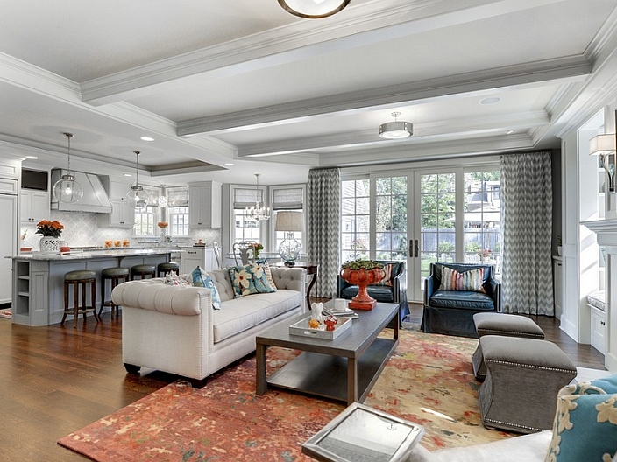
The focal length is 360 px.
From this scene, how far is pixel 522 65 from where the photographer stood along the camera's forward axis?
311cm

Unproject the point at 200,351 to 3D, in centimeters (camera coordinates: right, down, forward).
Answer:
(-82, 91, 276)

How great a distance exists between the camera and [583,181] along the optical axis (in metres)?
4.11

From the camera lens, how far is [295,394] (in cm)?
266

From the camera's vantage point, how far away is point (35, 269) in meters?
4.82

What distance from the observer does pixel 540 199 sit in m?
5.41

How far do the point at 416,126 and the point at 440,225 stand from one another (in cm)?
189

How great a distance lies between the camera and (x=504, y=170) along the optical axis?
5597mm

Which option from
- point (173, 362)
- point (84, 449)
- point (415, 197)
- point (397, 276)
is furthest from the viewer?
point (415, 197)

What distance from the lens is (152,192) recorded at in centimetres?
916

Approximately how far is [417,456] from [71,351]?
12.5 feet

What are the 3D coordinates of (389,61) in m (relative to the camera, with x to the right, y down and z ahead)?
(0.69, -1.44, 3.09)

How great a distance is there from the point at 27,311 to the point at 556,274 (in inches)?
294

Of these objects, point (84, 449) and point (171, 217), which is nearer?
point (84, 449)

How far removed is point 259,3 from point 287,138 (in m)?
3.30

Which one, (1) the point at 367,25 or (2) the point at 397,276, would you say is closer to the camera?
(1) the point at 367,25

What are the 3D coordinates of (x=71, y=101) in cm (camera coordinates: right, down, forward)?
(-226, -124, 348)

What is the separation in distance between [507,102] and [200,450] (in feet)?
14.4

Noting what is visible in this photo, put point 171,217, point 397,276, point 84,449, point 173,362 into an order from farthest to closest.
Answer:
point 171,217
point 397,276
point 173,362
point 84,449

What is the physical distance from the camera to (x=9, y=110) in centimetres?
365

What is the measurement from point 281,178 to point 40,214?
4.71m

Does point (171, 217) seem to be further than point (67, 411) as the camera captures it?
Yes

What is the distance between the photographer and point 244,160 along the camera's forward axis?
241 inches
